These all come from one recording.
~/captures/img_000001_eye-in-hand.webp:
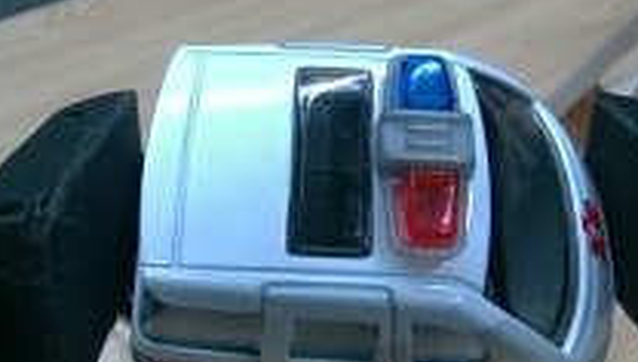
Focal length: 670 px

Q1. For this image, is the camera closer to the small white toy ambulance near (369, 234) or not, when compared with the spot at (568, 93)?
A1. Yep

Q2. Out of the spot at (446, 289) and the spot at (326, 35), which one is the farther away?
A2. The spot at (326, 35)

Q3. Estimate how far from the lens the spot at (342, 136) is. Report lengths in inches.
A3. 3.4 inches

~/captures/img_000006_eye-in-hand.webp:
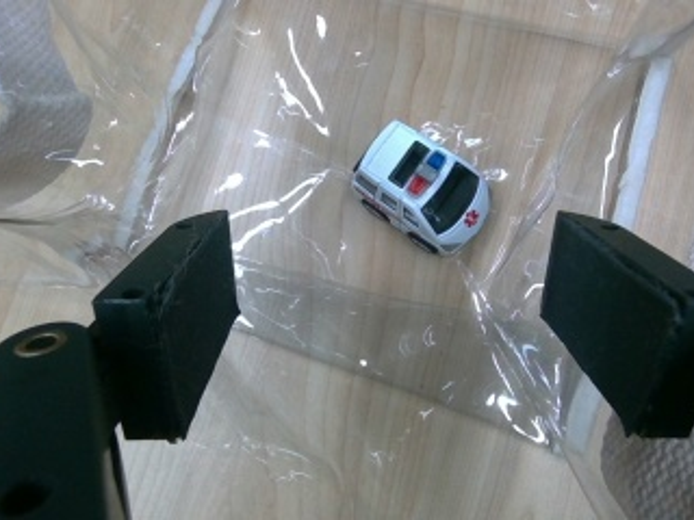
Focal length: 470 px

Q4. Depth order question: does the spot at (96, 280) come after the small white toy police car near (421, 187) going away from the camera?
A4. Yep

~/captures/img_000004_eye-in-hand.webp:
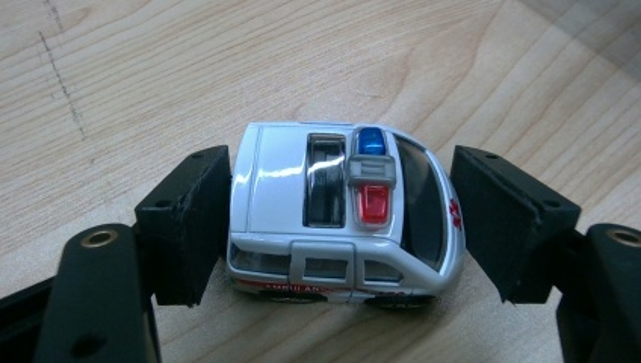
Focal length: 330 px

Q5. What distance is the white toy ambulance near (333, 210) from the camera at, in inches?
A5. 3.2 inches

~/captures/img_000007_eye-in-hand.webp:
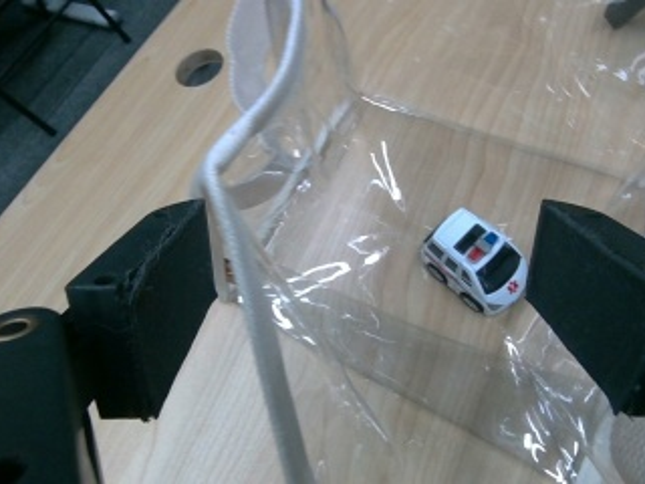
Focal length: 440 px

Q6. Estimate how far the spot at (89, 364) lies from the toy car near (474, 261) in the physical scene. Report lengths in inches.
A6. 8.3 inches

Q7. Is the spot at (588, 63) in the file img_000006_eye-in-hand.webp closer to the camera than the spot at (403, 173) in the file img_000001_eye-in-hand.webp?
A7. Nope

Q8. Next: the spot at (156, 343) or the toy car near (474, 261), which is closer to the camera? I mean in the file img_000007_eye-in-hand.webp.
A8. The spot at (156, 343)

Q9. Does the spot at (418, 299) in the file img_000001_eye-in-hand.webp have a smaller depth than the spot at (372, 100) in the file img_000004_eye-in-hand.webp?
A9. Yep

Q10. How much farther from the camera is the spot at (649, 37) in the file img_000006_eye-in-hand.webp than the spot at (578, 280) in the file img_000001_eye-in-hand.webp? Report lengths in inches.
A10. 6.0 inches

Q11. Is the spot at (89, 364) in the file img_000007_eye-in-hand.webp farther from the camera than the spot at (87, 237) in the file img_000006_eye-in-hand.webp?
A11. Nope

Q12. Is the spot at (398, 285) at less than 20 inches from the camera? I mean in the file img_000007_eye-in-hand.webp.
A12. Yep

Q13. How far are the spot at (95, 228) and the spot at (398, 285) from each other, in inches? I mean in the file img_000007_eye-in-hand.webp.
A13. 10.0 inches

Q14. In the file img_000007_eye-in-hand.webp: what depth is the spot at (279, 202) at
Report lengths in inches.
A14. 13.2 inches

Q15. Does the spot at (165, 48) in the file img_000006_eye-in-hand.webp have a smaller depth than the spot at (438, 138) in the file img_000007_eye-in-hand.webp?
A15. Yep

